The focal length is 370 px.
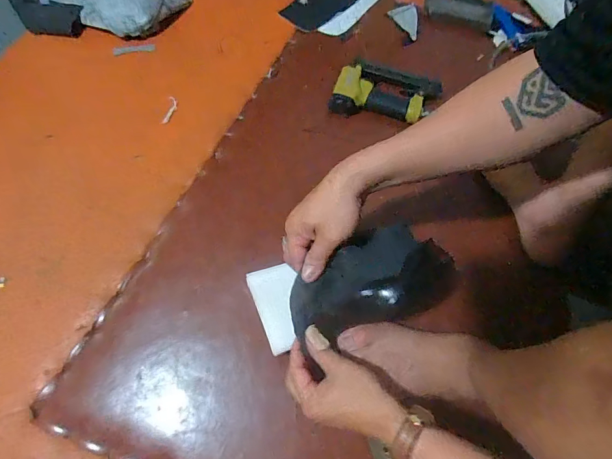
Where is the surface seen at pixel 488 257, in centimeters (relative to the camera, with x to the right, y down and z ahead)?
(31.4, 4.9, 63.1)

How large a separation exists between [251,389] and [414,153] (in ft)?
1.251

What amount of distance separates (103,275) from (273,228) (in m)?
0.273

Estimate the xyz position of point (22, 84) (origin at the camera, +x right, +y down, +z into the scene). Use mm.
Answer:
(-531, -272, 685)

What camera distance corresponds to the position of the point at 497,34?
0.806 metres

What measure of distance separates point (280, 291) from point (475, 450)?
26.2cm

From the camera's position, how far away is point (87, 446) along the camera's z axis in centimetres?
47.7

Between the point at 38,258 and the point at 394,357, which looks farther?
the point at 38,258

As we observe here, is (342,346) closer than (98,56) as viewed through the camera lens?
Yes

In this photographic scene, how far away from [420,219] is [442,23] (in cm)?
49.2

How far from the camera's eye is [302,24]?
0.817 m

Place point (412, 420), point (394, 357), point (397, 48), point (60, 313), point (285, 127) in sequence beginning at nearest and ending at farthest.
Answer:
point (412, 420), point (394, 357), point (60, 313), point (285, 127), point (397, 48)

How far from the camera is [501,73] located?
0.363 metres

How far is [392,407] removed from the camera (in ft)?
1.196

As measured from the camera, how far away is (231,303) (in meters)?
0.551

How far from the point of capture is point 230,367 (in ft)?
1.711

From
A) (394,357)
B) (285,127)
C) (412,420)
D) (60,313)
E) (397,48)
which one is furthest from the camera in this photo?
(397,48)

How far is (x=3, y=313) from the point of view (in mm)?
536

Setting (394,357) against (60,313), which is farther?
(60,313)

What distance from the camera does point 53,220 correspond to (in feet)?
1.931

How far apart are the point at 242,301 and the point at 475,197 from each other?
16.08 inches

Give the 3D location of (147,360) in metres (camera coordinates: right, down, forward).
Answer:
(-0.224, 0.186, 0.518)

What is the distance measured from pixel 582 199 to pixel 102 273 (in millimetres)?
750
